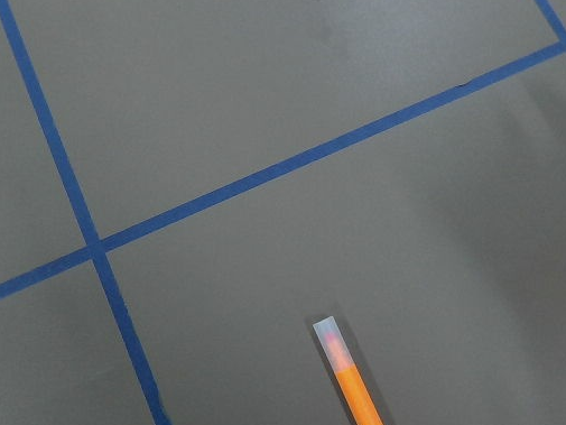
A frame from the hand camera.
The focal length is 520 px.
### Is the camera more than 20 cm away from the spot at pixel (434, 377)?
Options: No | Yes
Yes

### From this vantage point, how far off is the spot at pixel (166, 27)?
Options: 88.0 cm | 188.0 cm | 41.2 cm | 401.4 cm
41.2 cm

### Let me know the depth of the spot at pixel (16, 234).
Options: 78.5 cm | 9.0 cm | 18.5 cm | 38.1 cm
38.1 cm

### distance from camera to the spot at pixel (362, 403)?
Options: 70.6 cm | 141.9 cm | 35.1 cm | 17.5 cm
35.1 cm

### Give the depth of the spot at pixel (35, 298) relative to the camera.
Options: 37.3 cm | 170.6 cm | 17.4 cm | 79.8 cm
37.3 cm

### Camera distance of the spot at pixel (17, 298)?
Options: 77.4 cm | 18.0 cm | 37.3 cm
37.3 cm

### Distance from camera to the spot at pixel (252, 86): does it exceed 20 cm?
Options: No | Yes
Yes

